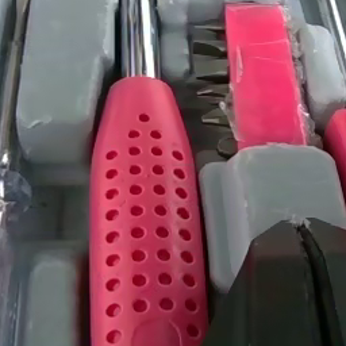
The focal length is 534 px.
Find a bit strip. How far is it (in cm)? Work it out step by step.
Location: (257, 77)
Opposite edges: (197, 88), (294, 69)
Span in pixels = √((294 - 197)² + (88 - 69)²) = 99 px
Real span ≈ 2.3 cm
Distance from the camera = focal length · real span / span in pixels = 534 · 2.3 / 99 = 12.4 cm
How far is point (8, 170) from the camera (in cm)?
10.8
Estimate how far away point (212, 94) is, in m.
0.12
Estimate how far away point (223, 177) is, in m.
0.11
